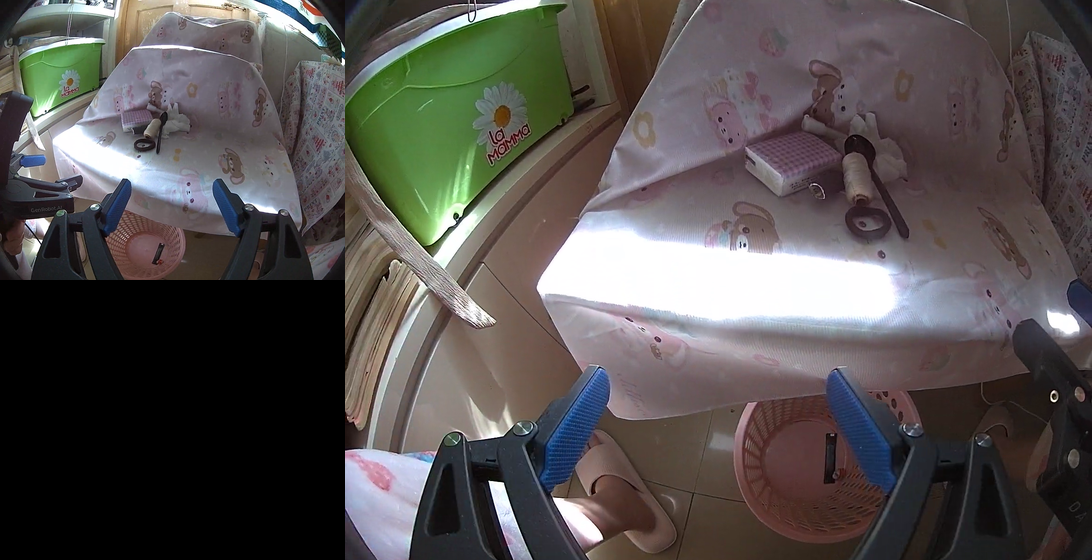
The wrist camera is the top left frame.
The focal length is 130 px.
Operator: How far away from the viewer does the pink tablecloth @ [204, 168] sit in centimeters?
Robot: 22.2 cm
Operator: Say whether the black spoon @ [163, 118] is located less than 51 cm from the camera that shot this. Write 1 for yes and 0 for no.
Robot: 1
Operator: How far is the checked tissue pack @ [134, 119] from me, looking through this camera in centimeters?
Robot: 28.8 cm
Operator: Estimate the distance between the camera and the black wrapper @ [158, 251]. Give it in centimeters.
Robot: 39.7 cm
